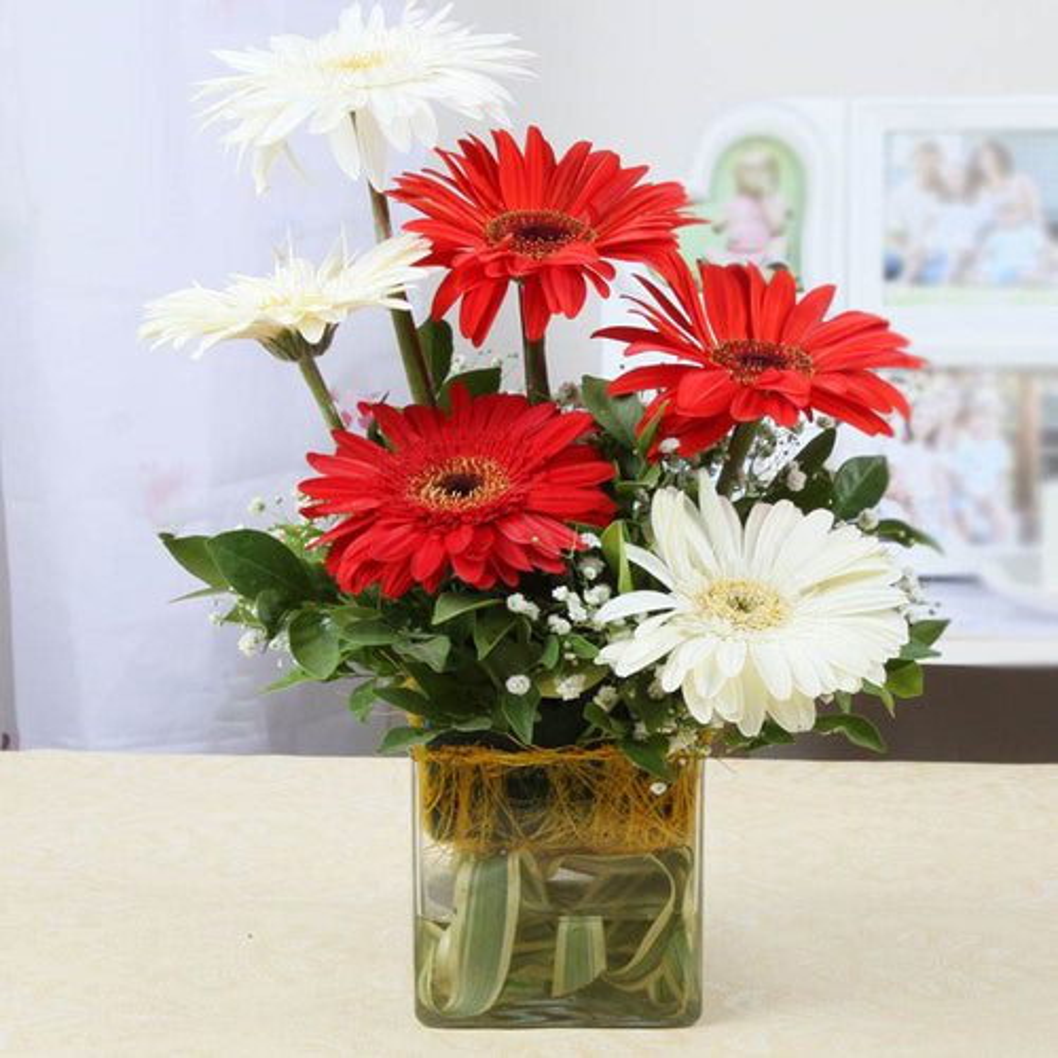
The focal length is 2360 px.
How far into the scene is the clear glass vase @ <555, 889>, counting from the camera? In centimetres, please. Digits only.
83.8
Does the green leaf @ <475, 938> lie beyond 200 cm of the camera? Return a boolean.
false
Please tell me the depth of the red gerbera daisy @ <758, 354> as seen from the camera. In centimetres, please. Digits only.
79.5
Estimate the real-world distance between the surface at <735, 381> and the red gerbera daisy @ <758, 354>. In centimetres, please. Digits only.
2.6
Can you measure the green leaf @ <475, 938> to the flower stem @ <405, 318>? In centimetres, please. Digits only.
22.2
The white gerbera daisy @ <758, 610> closer than 100 cm to the lens? Return a boolean.
true
